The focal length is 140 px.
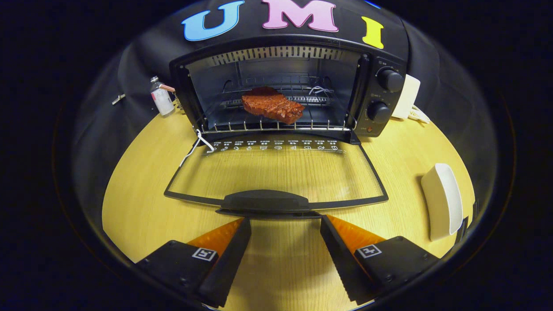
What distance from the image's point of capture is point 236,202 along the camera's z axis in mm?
137

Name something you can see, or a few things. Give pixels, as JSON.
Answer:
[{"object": "wooden table", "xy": [141, 190]}, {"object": "wire rack", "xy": [279, 124]}]

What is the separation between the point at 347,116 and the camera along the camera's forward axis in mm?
197

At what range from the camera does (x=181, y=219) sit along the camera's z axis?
0.163 metres

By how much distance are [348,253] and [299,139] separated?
20.4 centimetres

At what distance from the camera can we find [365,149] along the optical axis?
8.94 inches

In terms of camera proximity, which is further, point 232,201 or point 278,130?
point 278,130

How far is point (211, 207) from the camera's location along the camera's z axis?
0.173 metres

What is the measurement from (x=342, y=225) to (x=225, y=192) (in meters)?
0.152

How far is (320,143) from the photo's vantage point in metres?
0.231

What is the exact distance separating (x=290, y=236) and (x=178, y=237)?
0.165 meters

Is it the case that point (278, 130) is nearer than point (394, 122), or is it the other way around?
point (278, 130)

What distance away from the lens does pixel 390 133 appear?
26.0 centimetres

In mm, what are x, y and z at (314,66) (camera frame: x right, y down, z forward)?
(92, -261, 292)

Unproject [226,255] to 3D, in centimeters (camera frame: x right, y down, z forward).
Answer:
(-3.5, 7.5, 6.9)

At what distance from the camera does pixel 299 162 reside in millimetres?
212

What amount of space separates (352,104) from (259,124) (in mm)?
148

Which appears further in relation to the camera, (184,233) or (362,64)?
(184,233)
